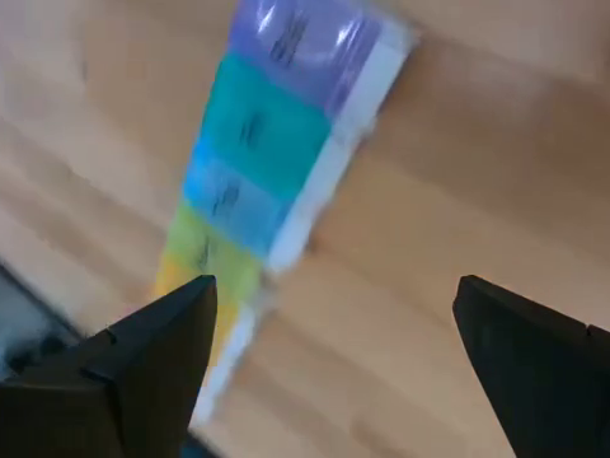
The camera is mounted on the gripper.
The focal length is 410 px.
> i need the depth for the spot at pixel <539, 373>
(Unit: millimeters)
Approximately 75mm.
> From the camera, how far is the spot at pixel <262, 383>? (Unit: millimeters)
Approximately 233mm.
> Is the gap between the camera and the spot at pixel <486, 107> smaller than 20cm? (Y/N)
Y.
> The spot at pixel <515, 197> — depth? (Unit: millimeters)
Approximately 133mm.
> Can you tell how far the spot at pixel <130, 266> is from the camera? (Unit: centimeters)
Approximately 26cm.
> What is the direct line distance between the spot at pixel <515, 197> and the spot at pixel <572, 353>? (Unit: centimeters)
Approximately 8cm.
